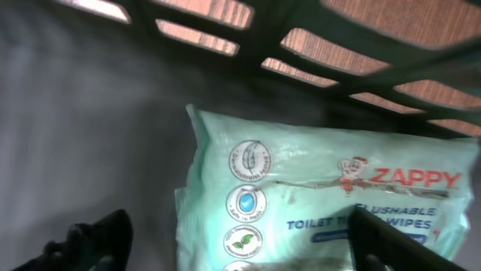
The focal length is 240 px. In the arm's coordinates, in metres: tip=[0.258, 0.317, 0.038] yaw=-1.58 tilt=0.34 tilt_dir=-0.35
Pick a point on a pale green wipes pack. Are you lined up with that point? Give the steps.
Pale green wipes pack: at (281, 177)
Spot straight below the gripper: (238, 222)
Offset right in the image ≈ 0.016 m
Offset up in the image ≈ 0.019 m
Image right, in the arm's axes = (cos(yaw), sin(yaw)) = (cos(-1.58), sin(-1.58)) = (-0.009, -1.000)
Image up, in the arm's axes = (-sin(yaw), cos(yaw)) = (1.000, -0.009)
Move = offset right · image right + offset up · image up = 0.016 · (-0.009, -1.000) + 0.019 · (1.000, -0.009) = (0.019, -0.016) m
Target = tip + move = (0.258, 0.317) + (0.019, -0.016) = (0.277, 0.301) m
Length of the move = √(0.019² + (-0.016)²) = 0.025 m
Lined up (within 0.02 m)? 0.025 ≥ 0.02, so no
